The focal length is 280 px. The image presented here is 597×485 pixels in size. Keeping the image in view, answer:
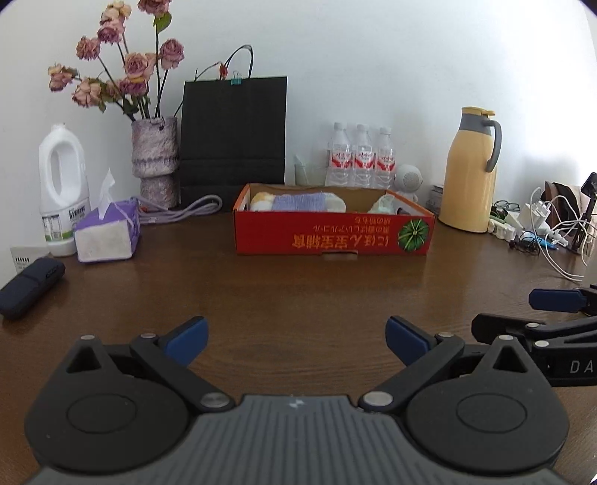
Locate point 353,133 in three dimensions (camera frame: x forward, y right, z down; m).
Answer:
(0.692, 0.151, -0.313)

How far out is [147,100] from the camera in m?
0.517

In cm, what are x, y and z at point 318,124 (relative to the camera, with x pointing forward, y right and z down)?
(69.7, 5.5, -33.9)

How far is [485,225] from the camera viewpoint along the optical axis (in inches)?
23.37

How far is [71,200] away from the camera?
1.233 feet

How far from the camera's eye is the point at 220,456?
0.040 metres

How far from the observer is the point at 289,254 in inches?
17.07

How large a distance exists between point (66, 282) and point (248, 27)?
0.735 meters

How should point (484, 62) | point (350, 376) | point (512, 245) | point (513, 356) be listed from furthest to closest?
point (484, 62) → point (512, 245) → point (350, 376) → point (513, 356)

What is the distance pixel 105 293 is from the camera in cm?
29.9

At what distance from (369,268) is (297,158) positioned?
0.442 meters

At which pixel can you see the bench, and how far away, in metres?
[298,291], 0.338 metres

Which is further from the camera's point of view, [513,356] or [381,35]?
[381,35]

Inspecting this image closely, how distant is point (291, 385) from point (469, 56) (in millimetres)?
1019

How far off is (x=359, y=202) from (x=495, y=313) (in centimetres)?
41.3

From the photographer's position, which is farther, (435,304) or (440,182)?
(440,182)

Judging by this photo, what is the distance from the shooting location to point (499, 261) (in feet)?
1.456

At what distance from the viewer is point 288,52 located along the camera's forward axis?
24.07 inches
